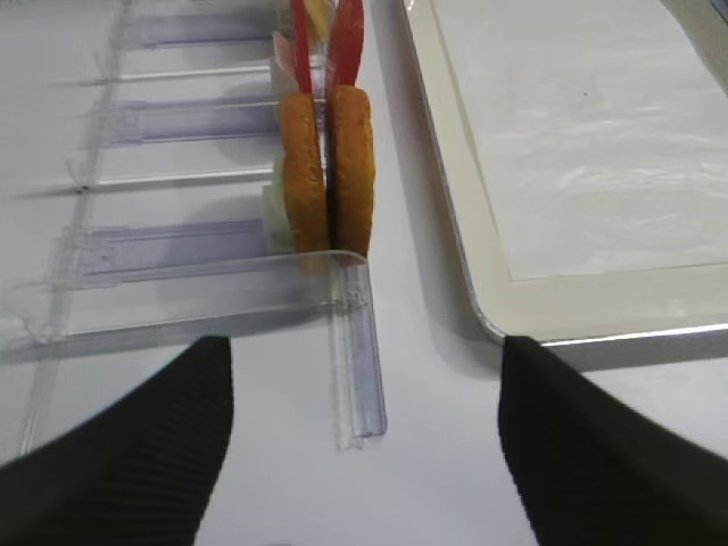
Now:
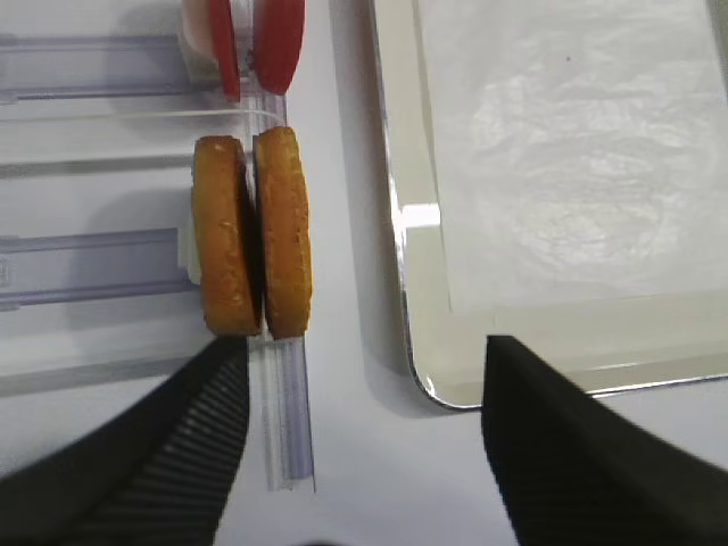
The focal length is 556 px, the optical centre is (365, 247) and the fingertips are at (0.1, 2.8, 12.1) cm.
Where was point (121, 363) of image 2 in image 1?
[203, 320]
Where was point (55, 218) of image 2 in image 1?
[161, 216]
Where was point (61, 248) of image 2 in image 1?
[163, 237]
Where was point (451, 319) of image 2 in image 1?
[511, 286]
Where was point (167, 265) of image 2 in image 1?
[251, 246]
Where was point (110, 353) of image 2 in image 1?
[195, 313]
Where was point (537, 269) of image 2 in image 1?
[587, 246]
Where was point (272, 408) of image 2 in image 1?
[341, 368]
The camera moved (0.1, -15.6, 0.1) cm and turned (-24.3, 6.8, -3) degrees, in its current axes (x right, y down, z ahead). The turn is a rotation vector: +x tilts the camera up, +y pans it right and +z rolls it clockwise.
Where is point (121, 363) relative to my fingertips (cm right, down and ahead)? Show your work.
Match in image 1: (203, 320)
Lens distortion: small
With the camera's turn undone = (203, 320) rotated by (24.3, -6.8, 3) degrees = (122, 65)
Shift in y = 65 - 363 = -298 px
Pixels from centre = 65 - 247 = -182 px
Depth = (focal length * move down - pixels from centre * move ahead) / shift = (556 * (-15.6) - (-182) * 0.1) / (-298) = (-8673.6 - (-18.2)) / (-298) = -8655.4 / (-298) = 29.0 cm
Right of the camera = (x - centre x) * depth / focal length = (121 - 365) * 29.0 / 556 = -12.7 cm
Down from the camera = (y - centre y) * depth / focal length = (363 - 247) * 29.0 / 556 = 6.1 cm
Offset = (right, down, depth) - fingertips = (-12.7, 6.1, 29.0) - (0.1, 2.8, 12.1) = (-12.8, 3.3, 16.9) cm
If I closed now, would that point be between the fingertips? no
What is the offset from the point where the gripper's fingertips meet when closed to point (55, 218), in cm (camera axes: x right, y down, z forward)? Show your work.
Match in image 1: (161, 216)
Lens distortion: small
With the camera's turn undone = (161, 216) rotated by (24.3, -6.8, 3) degrees = (57, -68)
Shift in y = -68 - 218 = -286 px
Pixels from centre = -68 - 247 = -315 px
Depth = (focal length * move down - pixels from centre * move ahead) / shift = (556 * (-15.6) - (-315) * 0.1) / (-286) = (-8673.6 - (-31.5)) / (-286) = -8642.1 / (-286) = 30.2 cm
Right of the camera: about -16.7 cm
Down from the camera: about -1.5 cm
Offset = (right, down, depth) - fingertips = (-16.7, -1.5, 30.2) - (0.1, 2.8, 12.1) = (-16.8, -4.3, 18.1) cm
If I closed now, would that point be between the fingertips? no
